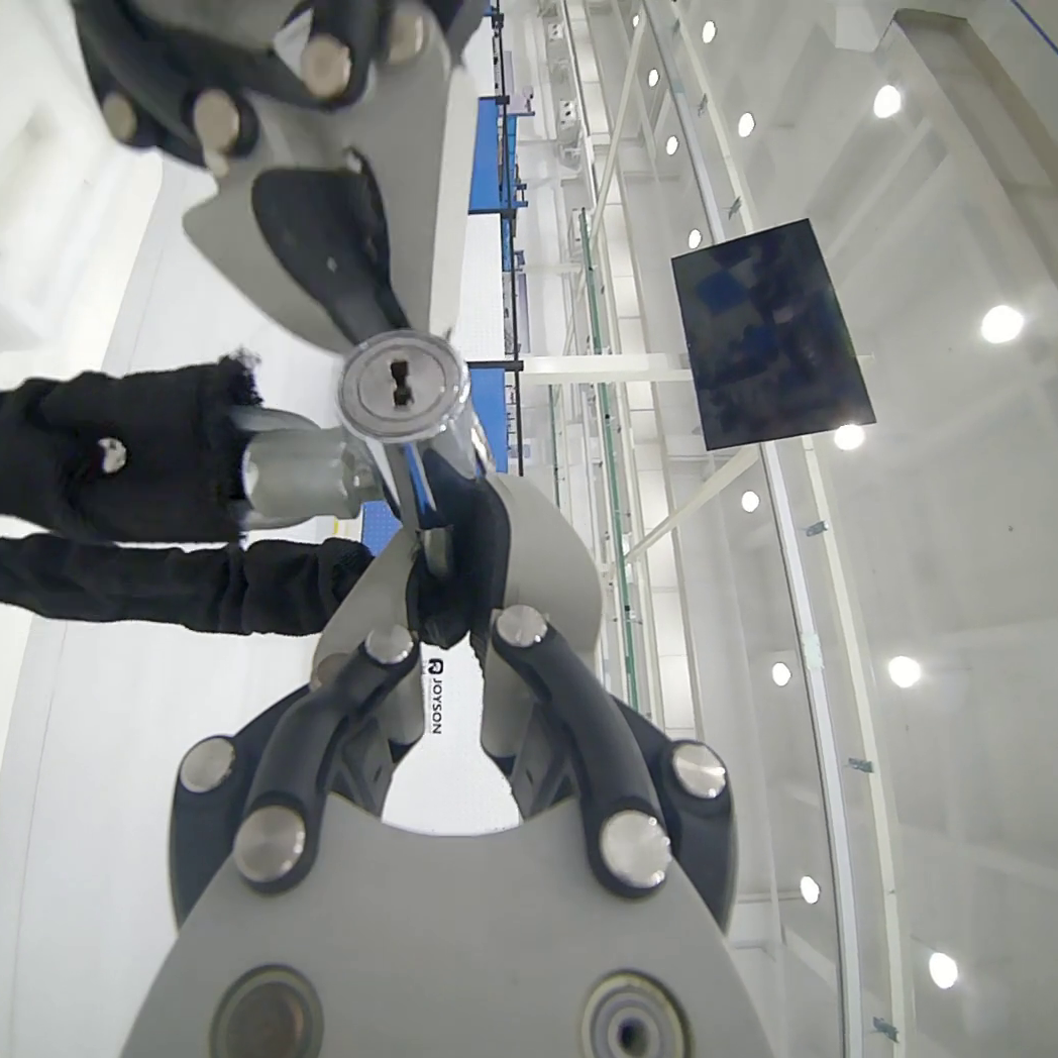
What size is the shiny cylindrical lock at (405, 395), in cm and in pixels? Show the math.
True span ≈ 3.3 cm
Opposite edges: (372, 340), (462, 490)
Span in the image = √((462 − 372)² + (490 − 340)²) = 175 px
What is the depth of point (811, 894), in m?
3.411
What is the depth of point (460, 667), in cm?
260.3
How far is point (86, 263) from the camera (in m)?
0.319
